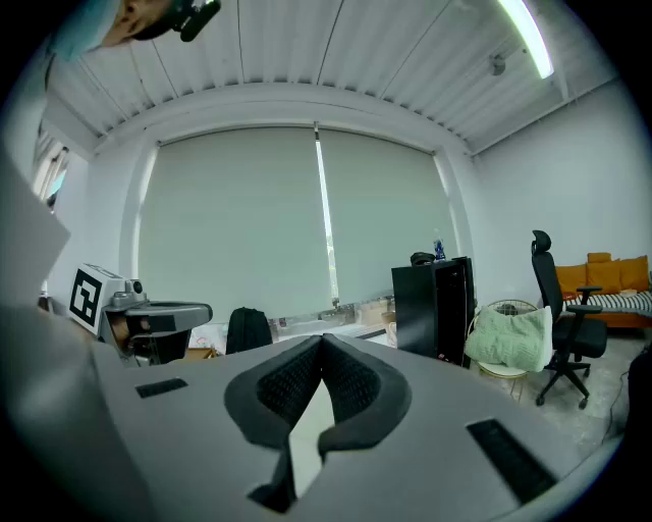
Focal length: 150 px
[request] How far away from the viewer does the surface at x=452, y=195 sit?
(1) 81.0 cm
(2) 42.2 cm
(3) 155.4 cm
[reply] 3
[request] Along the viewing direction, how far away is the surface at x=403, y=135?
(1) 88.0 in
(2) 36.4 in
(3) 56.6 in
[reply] 3
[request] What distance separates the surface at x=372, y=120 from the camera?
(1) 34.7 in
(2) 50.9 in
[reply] 2
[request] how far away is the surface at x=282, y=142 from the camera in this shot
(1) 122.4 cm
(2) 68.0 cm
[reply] 1
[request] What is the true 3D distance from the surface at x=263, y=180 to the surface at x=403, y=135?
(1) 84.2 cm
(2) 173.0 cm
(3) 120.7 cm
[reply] 2
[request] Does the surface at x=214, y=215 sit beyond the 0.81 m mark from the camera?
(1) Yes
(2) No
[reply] 1
